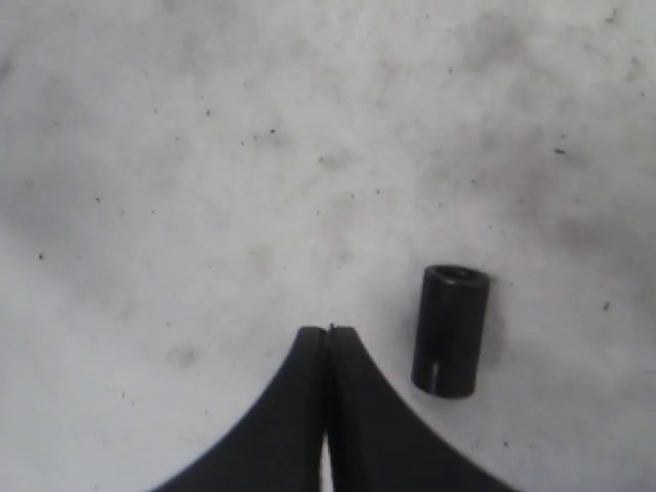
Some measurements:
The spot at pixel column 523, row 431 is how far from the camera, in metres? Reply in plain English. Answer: From the viewpoint of this photo, the spot at pixel column 523, row 431 is 0.150 m away.
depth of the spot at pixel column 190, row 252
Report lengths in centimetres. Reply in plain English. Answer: The camera sees the spot at pixel column 190, row 252 at a depth of 17.1 cm.
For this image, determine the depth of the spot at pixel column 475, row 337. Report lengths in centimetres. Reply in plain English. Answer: The spot at pixel column 475, row 337 has a depth from the camera of 13.8 cm.
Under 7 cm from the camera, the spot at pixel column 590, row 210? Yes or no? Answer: no
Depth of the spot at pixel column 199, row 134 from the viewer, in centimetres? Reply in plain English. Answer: The spot at pixel column 199, row 134 lies at roughly 16.3 cm from the camera.
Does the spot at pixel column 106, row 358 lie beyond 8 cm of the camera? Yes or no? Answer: yes
